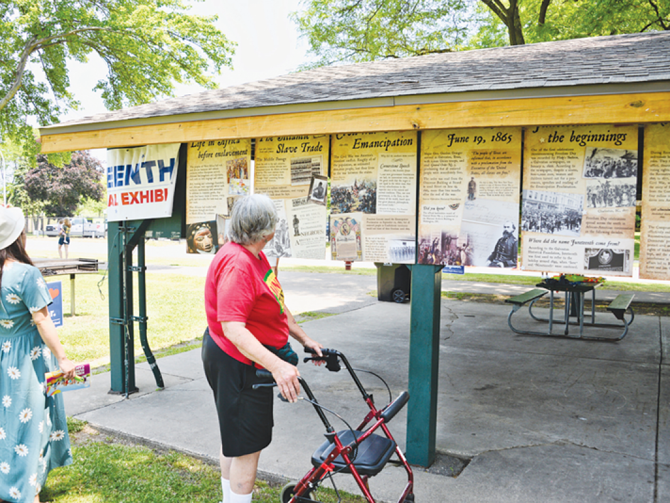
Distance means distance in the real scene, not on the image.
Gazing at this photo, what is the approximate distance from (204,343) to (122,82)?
57.7 feet

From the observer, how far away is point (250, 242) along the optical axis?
98.7 inches

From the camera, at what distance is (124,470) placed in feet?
11.9

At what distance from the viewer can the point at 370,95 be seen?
349 centimetres

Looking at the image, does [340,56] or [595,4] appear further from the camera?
[340,56]

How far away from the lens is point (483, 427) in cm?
450

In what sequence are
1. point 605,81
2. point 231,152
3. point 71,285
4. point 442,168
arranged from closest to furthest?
point 605,81
point 442,168
point 231,152
point 71,285

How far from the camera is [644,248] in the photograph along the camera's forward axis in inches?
123

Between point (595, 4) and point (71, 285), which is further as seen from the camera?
point (595, 4)

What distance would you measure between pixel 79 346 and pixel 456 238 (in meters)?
5.91

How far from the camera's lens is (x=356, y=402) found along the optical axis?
5.18m

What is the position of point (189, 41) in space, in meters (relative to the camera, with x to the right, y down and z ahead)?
(-4.84, -6.98, 17.39)

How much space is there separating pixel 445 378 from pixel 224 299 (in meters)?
4.31

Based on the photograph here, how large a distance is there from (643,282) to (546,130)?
55.0 ft

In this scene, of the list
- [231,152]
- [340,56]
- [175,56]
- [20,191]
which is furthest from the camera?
[20,191]

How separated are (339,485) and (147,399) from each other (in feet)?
8.04

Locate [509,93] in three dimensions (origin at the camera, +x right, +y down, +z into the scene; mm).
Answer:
(1030, -928, 3080)

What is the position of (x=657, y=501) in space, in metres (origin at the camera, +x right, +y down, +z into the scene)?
(1.99, 1.54, 3.22)

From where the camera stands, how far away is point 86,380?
10.9 ft

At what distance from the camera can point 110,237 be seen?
5153mm

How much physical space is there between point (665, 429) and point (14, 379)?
16.2ft

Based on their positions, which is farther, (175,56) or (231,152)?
(175,56)

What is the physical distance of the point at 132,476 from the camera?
3564 millimetres
